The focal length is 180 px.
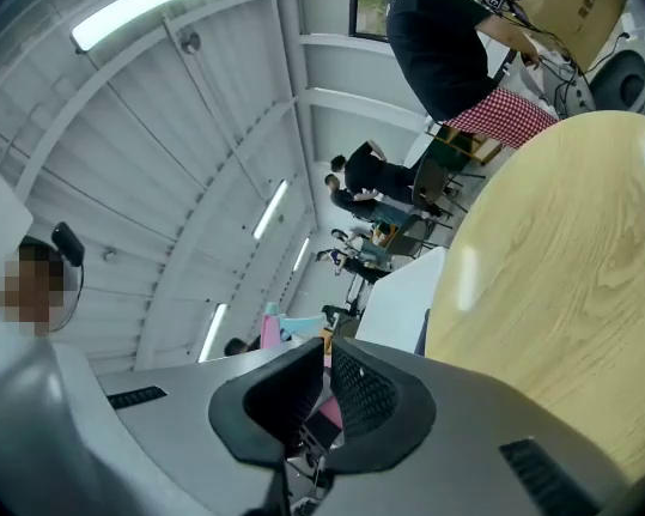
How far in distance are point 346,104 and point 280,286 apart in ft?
11.510

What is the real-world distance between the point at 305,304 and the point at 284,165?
9.343ft

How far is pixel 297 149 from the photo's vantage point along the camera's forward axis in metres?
3.103

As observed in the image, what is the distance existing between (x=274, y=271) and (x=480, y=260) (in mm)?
3694

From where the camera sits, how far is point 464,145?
1.298m

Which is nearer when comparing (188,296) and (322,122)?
(188,296)

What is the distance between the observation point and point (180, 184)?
1.433m

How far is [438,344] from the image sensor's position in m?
0.342

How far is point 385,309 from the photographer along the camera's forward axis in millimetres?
1296

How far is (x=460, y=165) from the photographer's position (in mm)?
1544

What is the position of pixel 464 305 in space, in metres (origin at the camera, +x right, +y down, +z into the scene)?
(0.288, 0.100, 0.305)

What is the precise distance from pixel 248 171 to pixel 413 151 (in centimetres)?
217.8

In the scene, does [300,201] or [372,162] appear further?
[300,201]

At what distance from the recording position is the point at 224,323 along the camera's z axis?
295.9 cm

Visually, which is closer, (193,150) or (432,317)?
(432,317)

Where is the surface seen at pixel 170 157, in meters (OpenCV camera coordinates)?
(-1.370, -0.887, 1.199)

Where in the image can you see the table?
(570, 259)

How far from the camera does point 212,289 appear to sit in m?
2.534
